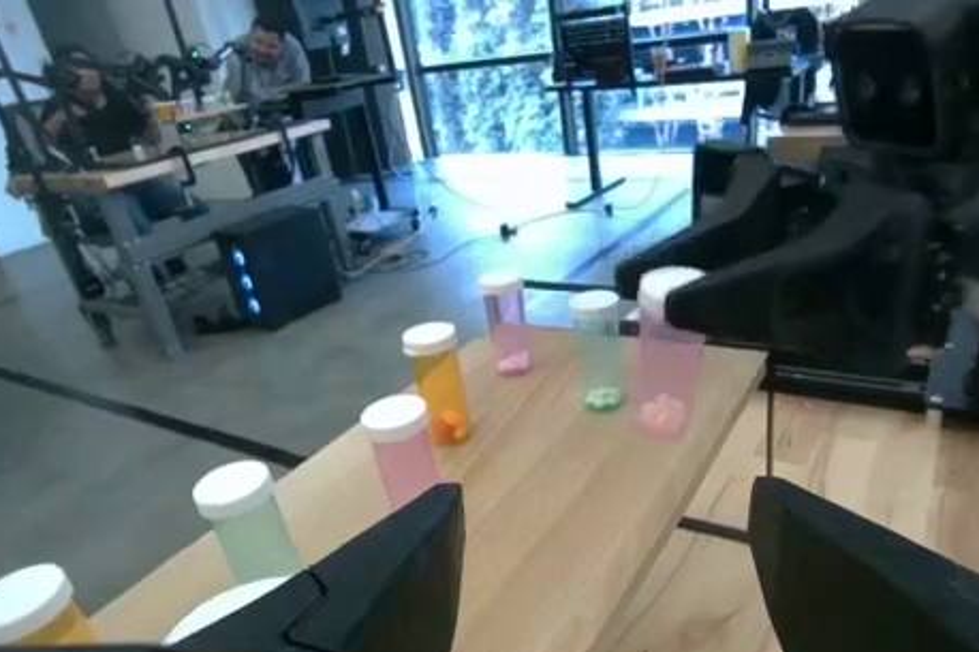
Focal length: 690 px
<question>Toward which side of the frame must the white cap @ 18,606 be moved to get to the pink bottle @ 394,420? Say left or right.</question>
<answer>right</answer>
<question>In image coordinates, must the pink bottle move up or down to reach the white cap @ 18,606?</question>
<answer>down</answer>
